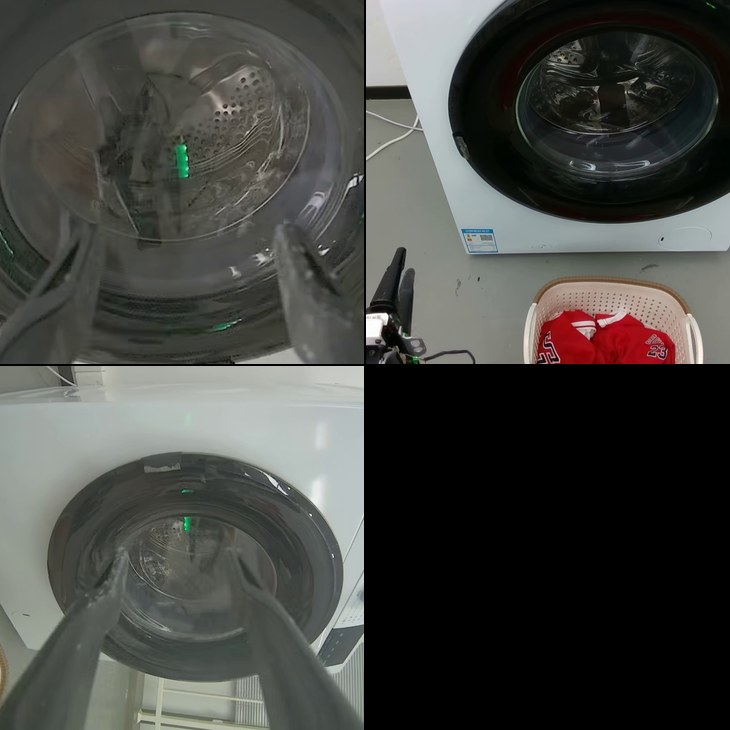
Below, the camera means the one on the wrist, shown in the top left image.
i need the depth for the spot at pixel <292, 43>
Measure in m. 0.325 m
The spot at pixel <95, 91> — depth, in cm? 37.8 cm
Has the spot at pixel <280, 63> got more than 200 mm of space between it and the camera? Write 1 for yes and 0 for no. 1
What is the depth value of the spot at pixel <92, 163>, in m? 0.424 m
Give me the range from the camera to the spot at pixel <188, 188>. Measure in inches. 18.2 in
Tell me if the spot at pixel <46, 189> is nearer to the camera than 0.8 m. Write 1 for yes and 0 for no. 1
